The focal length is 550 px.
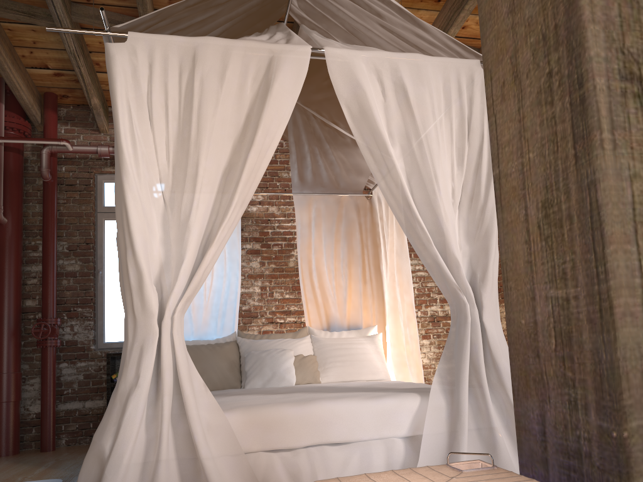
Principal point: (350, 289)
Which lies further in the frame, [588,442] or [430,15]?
[430,15]

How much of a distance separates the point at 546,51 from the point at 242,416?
1931 millimetres

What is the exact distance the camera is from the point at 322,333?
4589 mm

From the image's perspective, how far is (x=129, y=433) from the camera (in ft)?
6.81

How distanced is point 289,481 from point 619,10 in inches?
80.9

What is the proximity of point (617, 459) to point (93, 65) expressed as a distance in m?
5.47

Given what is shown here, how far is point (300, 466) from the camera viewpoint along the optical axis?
7.72ft

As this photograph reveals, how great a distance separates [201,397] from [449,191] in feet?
4.83

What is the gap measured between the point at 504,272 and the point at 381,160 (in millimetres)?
1642

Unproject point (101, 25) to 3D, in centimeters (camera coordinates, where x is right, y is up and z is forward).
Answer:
(-192, 204, 428)

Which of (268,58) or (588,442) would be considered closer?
(588,442)

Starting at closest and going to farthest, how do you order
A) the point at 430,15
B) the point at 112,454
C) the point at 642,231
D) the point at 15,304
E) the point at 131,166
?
the point at 642,231, the point at 112,454, the point at 131,166, the point at 430,15, the point at 15,304

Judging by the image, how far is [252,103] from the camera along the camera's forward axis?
8.04ft

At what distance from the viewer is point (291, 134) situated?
4.28 meters

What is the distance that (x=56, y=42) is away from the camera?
15.1 feet

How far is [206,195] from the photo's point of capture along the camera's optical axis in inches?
91.0

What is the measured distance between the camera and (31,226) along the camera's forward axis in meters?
5.37

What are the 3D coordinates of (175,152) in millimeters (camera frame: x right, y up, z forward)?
(-740, 581, 2352)

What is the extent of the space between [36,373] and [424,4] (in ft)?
15.6

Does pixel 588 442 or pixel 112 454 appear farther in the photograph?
pixel 112 454

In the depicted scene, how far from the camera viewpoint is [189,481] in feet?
7.05

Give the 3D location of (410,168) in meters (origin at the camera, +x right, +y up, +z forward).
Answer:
(0.29, 0.57, 2.61)

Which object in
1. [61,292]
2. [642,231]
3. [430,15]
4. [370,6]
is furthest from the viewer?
[61,292]
